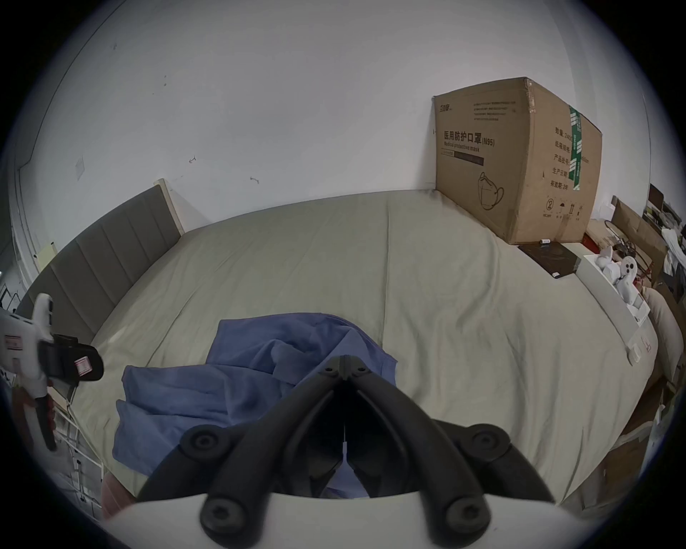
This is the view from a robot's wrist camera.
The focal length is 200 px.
**Question:** Tell me if the spot at pixel (487, 289) is nearer to the camera than 20 inches.
**Answer:** yes

**Question:** Tell me if the spot at pixel (207, 179) is nearer to the camera than 10 inches.
**Answer:** no

**Question:** Tell me if the spot at pixel (453, 233) is nearer to the camera than 29 inches.
**Answer:** yes

**Question:** Tell me if the spot at pixel (326, 159) is nearer to the camera than 80 inches.
**Answer:** yes

**Question:** Tell me if the spot at pixel (217, 285) is nearer to the camera than 8 inches.
**Answer:** no

**Question:** Tell me if the spot at pixel (233, 194) is nearer to the camera than 50 inches.
**Answer:** yes

